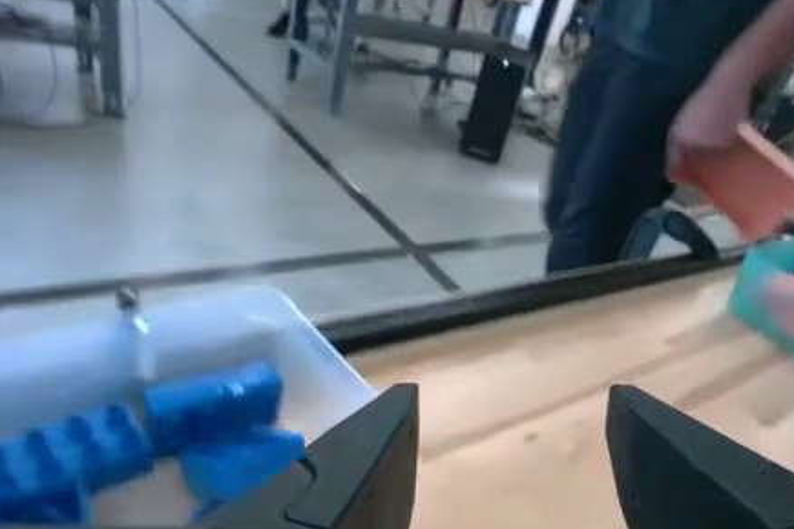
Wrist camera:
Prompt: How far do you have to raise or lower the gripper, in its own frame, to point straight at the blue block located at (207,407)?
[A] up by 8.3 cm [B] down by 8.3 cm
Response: [B]

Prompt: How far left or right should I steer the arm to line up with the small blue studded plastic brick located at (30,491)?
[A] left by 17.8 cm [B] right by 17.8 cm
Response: [A]

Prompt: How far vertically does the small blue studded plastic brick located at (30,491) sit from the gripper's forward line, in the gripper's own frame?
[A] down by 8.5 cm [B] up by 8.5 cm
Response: [A]

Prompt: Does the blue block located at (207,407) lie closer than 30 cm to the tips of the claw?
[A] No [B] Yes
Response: [B]

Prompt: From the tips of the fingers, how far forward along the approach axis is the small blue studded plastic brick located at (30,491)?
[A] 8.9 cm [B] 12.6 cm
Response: [A]

